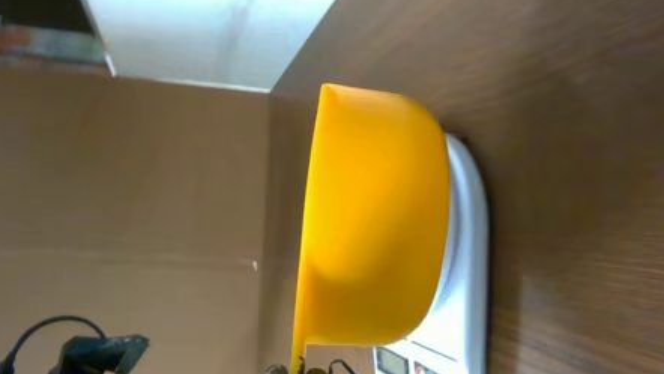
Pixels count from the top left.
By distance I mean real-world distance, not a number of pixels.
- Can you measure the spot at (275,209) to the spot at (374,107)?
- 923 millimeters
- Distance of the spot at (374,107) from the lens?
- 108 millimeters
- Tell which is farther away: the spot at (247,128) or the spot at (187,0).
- the spot at (247,128)
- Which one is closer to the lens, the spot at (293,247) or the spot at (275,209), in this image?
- the spot at (293,247)
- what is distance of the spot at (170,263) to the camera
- 1071 millimeters
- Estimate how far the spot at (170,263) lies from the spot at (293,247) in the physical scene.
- 382 millimeters
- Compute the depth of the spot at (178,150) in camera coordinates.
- 1087 millimeters
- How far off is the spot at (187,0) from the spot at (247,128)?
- 445 millimeters
